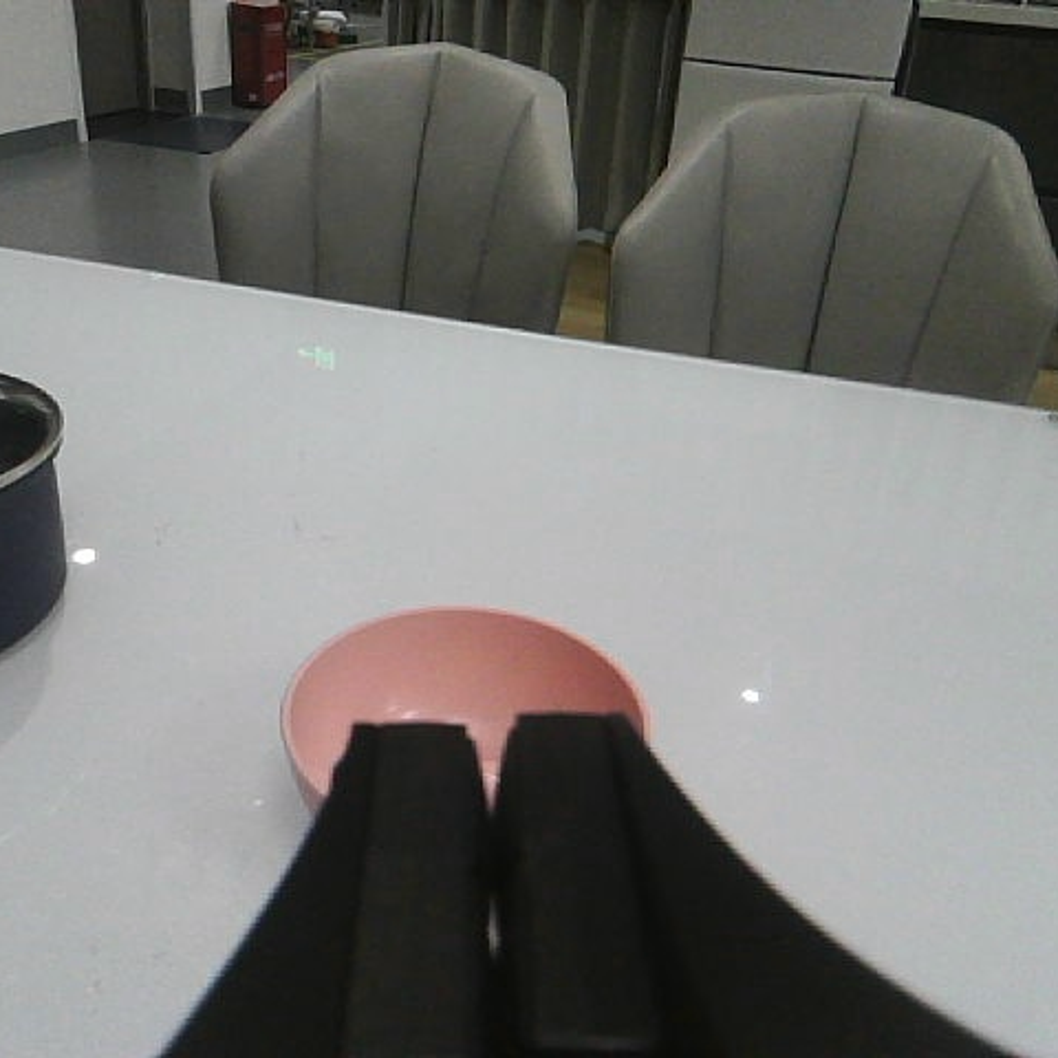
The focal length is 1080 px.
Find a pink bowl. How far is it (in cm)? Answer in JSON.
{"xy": [474, 671], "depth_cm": 46.2}
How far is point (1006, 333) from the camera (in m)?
1.14
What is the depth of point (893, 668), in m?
0.54
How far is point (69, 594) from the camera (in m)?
0.56
